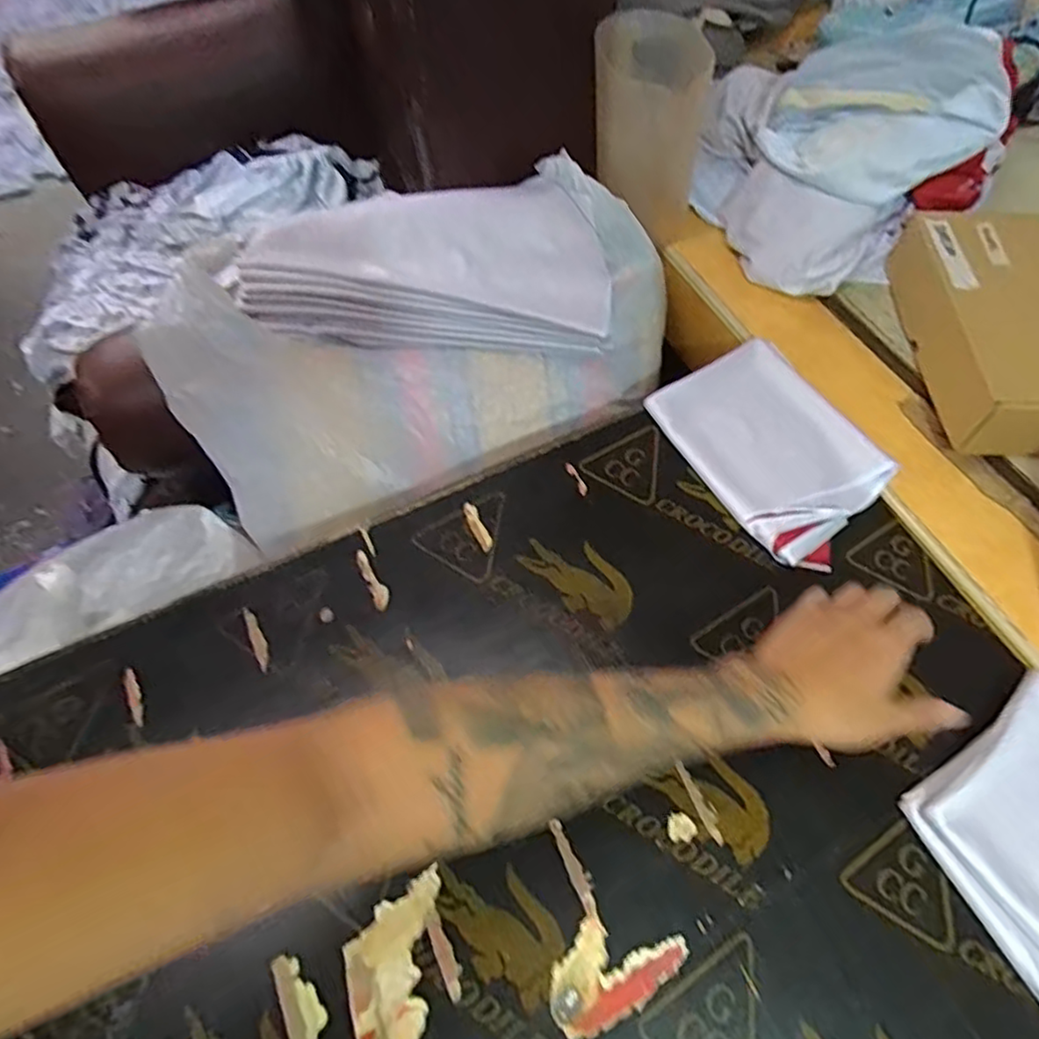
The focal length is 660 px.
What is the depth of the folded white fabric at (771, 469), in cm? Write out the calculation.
Edge pixels: (646, 398), (827, 570)
True size ≈ 24.3 cm
Size in the image = √((827 − 646)² + (570 − 398)²) = 250 px
Depth = focal length × true size ÷ size in the image = 660 × 24.3 ÷ 250 = 64.2 cm
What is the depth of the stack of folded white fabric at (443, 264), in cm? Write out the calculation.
Edge pixels: (230, 269), (612, 283)
True size ≈ 40.1 cm
Size in the image = √((612 − 230)² + (283 − 269)²) = 382 px
Depth = focal length × true size ÷ size in the image = 660 × 40.1 ÷ 382 = 69.3 cm
